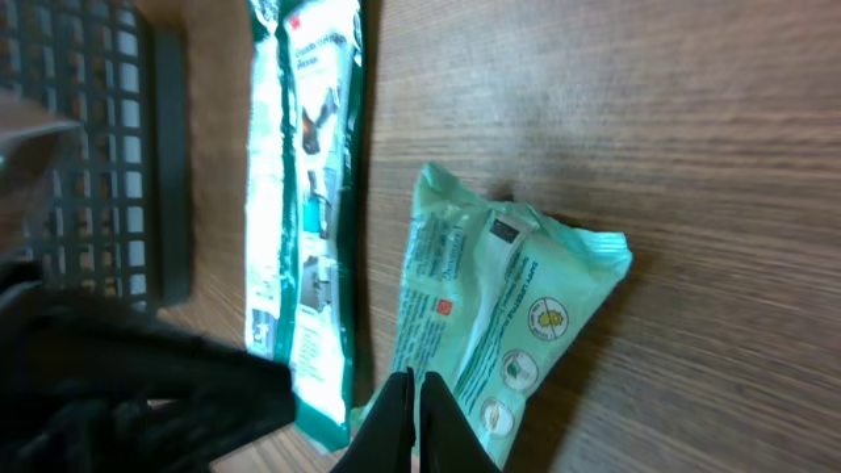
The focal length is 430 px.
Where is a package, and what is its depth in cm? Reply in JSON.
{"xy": [305, 130], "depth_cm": 25.4}
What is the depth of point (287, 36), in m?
0.26
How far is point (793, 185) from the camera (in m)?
0.11
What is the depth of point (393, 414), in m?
0.07
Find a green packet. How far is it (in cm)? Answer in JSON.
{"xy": [513, 275], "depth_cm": 13.5}
